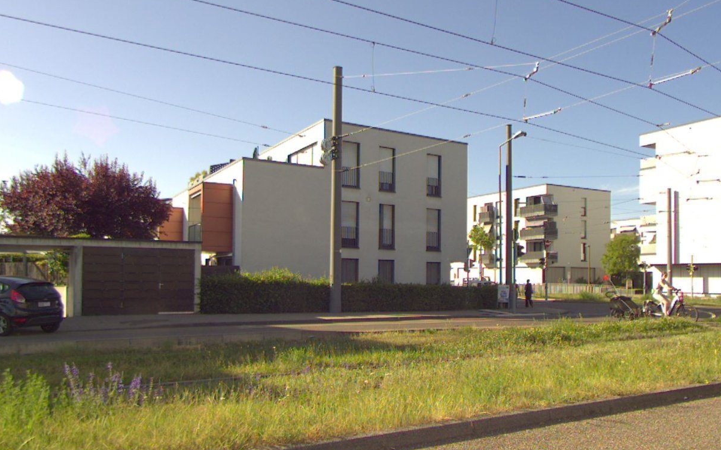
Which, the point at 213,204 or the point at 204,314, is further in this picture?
the point at 213,204

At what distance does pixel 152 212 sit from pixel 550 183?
5960 centimetres

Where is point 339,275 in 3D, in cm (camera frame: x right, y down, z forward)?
(-109, 246, 2961)

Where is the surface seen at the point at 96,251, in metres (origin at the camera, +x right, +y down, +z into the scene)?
(-9.16, 0.90, 20.21)

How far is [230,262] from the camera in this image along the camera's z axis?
26.3 m

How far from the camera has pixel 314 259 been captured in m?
28.7

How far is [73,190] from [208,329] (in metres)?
15.9

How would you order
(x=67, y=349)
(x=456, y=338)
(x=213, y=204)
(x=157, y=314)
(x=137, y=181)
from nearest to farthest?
(x=67, y=349)
(x=456, y=338)
(x=157, y=314)
(x=213, y=204)
(x=137, y=181)

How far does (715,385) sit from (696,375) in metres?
0.26

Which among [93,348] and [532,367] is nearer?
[532,367]

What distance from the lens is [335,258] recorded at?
29.4 metres

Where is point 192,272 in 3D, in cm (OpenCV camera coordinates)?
(-624, 172, 2170)

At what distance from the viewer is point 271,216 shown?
27.6m

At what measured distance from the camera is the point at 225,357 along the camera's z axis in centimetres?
995

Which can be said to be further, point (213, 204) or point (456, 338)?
point (213, 204)

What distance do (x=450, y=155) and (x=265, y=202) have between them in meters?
12.0

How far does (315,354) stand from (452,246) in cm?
2441

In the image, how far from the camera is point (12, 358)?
9431mm

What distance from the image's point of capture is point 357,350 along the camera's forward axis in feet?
35.0

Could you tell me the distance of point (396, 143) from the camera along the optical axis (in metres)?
31.9

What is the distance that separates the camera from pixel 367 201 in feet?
100

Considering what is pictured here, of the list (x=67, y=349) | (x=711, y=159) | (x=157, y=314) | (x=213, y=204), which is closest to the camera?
(x=67, y=349)

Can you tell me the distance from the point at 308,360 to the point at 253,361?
0.90 meters
